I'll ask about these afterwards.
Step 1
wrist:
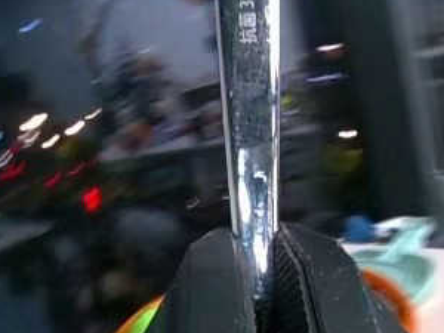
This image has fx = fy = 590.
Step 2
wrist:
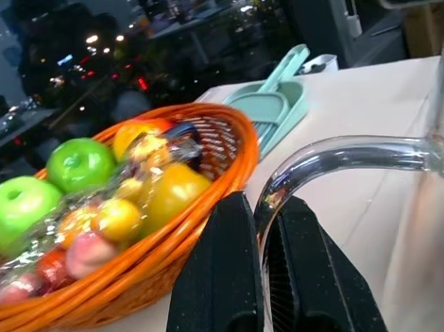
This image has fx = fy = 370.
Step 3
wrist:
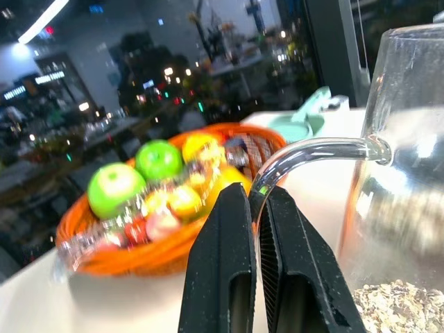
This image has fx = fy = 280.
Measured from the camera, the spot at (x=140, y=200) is 262 mm away.
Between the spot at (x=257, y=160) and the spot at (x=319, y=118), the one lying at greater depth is the spot at (x=319, y=118).
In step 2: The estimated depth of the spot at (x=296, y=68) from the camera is 492 mm.
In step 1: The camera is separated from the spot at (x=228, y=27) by 107 mm.
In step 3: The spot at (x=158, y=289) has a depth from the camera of 263 mm.
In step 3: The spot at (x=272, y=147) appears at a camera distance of 316 mm.
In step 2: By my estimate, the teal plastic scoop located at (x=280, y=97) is 438 mm from the camera.
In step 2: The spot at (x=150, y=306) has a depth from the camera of 262 mm.
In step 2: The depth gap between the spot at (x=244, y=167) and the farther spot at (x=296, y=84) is 185 mm.
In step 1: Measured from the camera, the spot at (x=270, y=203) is 100 mm away.
